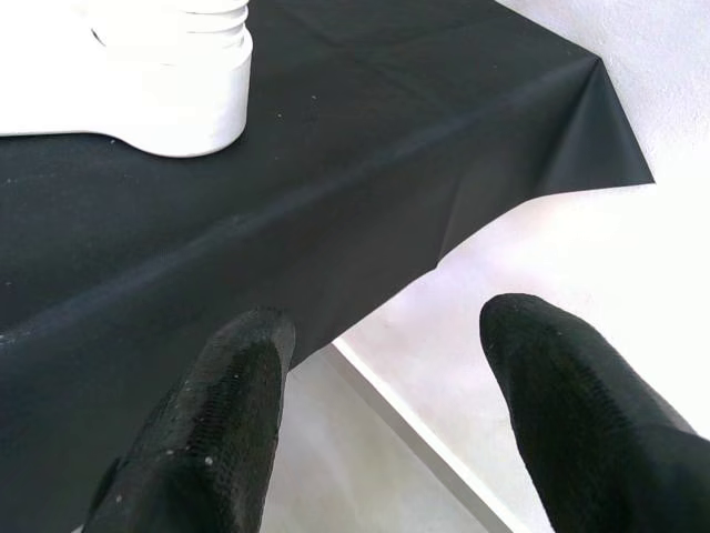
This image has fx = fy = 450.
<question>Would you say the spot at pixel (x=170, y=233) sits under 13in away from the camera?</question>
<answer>yes</answer>
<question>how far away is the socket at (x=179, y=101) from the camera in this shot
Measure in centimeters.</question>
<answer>21.3cm</answer>
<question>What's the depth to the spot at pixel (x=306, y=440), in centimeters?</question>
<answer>84.9cm</answer>
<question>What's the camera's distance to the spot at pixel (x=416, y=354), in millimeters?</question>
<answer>800mm</answer>
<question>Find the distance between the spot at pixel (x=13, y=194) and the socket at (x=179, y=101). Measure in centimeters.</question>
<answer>8.2cm</answer>
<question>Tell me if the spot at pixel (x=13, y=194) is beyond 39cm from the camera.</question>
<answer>no</answer>
